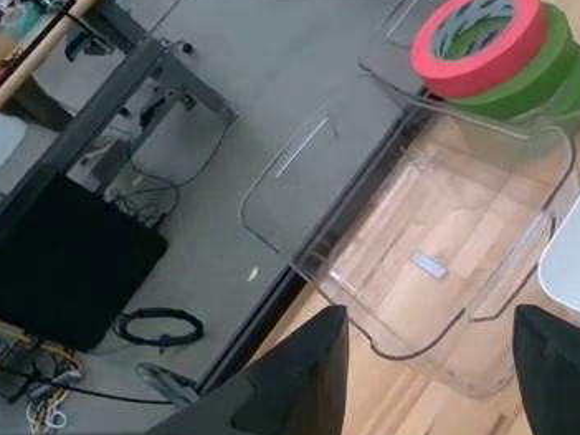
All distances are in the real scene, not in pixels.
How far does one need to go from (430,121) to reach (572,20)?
0.172m

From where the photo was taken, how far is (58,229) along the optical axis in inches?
95.84

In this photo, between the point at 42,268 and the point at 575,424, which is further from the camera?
the point at 42,268

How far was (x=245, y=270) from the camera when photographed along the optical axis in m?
2.158

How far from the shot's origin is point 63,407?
242.8cm

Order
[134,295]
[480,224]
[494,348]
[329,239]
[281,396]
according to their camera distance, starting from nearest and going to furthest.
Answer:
[281,396] → [494,348] → [480,224] → [329,239] → [134,295]

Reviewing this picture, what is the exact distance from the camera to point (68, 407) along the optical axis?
2.400m

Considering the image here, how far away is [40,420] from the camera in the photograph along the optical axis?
2.476 m

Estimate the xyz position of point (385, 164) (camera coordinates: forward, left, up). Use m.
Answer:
(0.529, -0.097, 0.053)

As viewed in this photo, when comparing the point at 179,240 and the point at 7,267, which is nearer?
the point at 7,267

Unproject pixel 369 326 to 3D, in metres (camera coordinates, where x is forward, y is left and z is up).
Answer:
(0.443, -0.067, -0.092)

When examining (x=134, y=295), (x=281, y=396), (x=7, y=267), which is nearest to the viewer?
(x=281, y=396)

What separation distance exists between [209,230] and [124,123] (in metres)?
1.001

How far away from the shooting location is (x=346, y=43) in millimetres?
2750

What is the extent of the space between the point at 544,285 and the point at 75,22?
103.34 inches

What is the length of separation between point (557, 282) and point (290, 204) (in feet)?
0.884

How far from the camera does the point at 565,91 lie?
0.408m

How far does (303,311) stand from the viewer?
50.9cm

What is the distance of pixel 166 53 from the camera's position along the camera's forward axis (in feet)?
9.245

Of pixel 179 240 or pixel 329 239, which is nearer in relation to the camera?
pixel 329 239

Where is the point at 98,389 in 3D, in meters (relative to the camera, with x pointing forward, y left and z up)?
(2.324, 0.769, -0.708)

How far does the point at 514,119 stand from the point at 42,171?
7.910 feet

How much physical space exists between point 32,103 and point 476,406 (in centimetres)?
285.3
